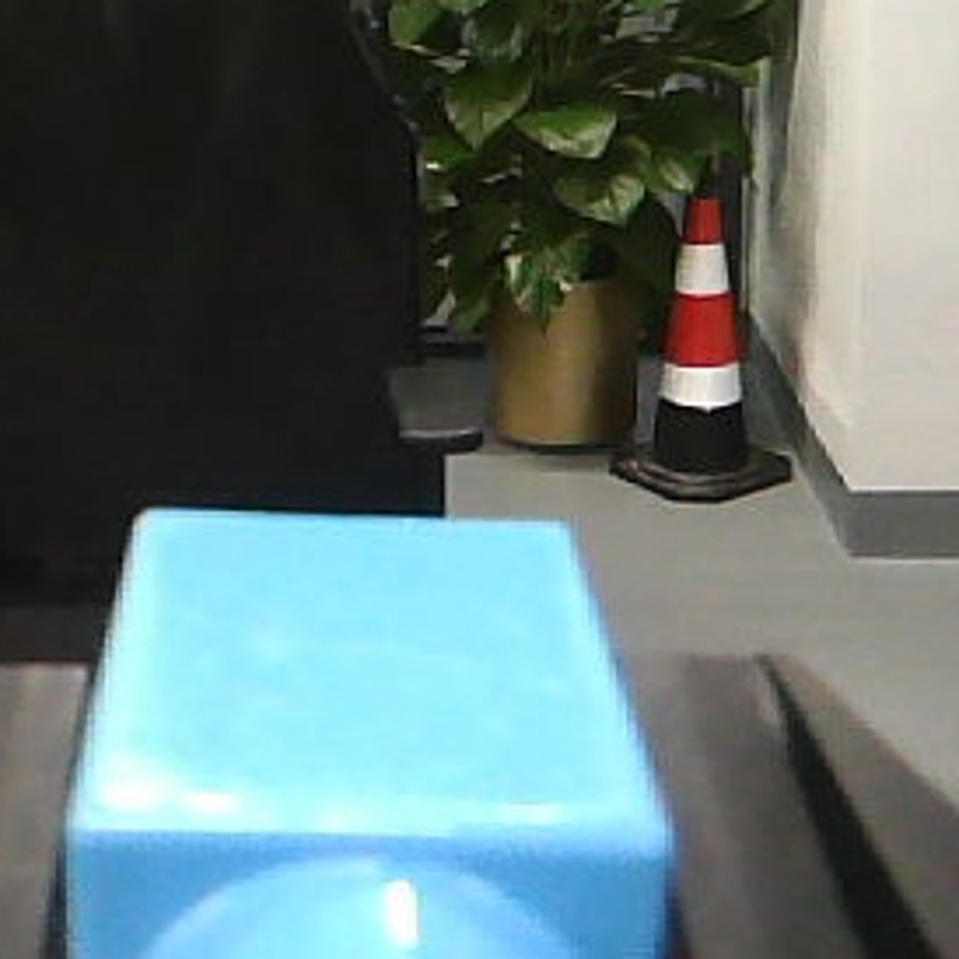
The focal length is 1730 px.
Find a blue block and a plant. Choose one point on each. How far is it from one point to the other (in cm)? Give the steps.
Blue block: at (369, 831), depth: about 7.7 cm
Plant: at (589, 22), depth: about 287.2 cm
Difference in the image plane: about 65.3 cm
Depth difference = 287.2 - 7.7 = 279.5 cm
Straight-line distance = sqrt(difference in the image plane^2 + depth difference^2) = sqrt(65.3^2 + 279.5^2) = 287.0 cm
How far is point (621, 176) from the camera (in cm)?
277.4
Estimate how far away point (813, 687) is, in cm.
10.3
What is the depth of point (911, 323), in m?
2.53
